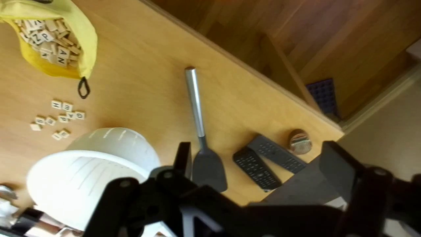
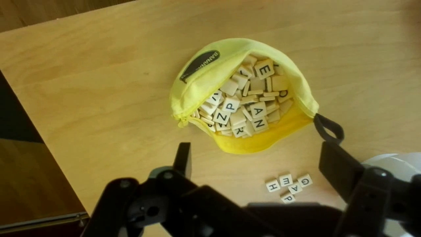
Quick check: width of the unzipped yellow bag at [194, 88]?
0.148 m

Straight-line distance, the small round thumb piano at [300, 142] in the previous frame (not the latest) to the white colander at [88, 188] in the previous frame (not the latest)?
0.516 m

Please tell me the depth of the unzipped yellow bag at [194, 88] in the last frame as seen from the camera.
0.264 m

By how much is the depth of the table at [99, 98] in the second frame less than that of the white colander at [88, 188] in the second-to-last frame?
0.262 m

